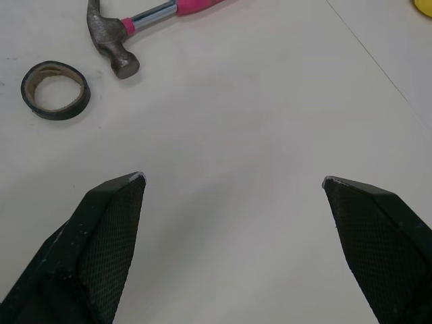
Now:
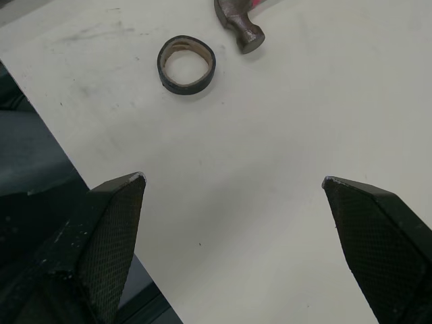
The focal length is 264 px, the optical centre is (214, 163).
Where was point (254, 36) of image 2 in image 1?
[126, 62]
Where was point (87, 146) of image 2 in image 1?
out of view
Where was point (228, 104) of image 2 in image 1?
[106, 127]
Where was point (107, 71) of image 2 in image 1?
out of view
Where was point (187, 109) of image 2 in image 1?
[61, 134]
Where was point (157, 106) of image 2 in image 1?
[26, 133]
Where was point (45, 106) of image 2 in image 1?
out of view
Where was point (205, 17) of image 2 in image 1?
[80, 44]
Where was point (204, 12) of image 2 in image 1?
[79, 39]
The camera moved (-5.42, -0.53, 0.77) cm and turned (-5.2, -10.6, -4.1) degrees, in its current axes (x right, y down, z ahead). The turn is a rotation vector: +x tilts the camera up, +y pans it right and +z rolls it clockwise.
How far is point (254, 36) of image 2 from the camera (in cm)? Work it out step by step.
Same point in image 1: (126, 62)
Lens distortion: small
Without the rotation = (126, 62) rotated by (5.2, 10.6, 4.1) degrees = (183, 34)
Parallax in x = 183 − 254 = -71 px
Pixels from centre = 183 − 214 = -31 px
Depth = (focal length × move right − pixels from centre × move ahead) / parallax = (264 × (-5.42) − (-31) × 0.77) / (-71) = (-1430.88 − (-23.87)) / (-71) = -1407.01 / (-71) = 19.8 cm
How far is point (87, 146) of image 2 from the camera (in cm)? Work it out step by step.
Same point in image 1: out of view, so can't triangulate
Depth by eye ≈ 19.8 cm
